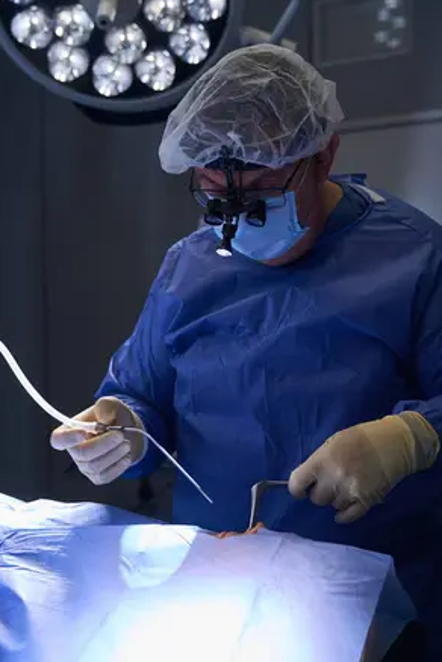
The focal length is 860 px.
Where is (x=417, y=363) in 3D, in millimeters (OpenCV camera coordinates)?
(291, 48, 1275)

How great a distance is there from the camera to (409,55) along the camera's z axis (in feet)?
7.47

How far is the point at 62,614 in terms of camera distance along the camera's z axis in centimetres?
95

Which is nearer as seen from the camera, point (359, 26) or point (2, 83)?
point (359, 26)

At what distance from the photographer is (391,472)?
1087mm

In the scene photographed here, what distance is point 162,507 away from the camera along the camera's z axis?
257cm

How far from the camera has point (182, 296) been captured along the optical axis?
143 centimetres

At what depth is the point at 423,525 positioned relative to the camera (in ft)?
4.20

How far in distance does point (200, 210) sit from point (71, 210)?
45cm

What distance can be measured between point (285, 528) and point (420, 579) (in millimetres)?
210

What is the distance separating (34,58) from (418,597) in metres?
1.19

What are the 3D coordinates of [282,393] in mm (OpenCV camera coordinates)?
(91, 93, 1284)

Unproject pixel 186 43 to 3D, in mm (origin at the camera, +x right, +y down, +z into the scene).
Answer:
(-66, -556, 1673)

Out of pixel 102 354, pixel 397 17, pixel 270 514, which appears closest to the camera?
pixel 270 514

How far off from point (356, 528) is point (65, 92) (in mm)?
988

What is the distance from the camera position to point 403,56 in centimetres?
228

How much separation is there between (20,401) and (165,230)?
751 millimetres

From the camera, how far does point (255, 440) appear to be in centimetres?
129

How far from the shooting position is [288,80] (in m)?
1.30

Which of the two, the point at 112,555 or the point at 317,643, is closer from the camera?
the point at 317,643

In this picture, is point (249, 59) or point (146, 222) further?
point (146, 222)

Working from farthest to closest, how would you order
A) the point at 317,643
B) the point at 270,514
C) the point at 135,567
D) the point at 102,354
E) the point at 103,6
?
the point at 102,354 → the point at 103,6 → the point at 270,514 → the point at 135,567 → the point at 317,643

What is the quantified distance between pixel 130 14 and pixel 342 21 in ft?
3.10
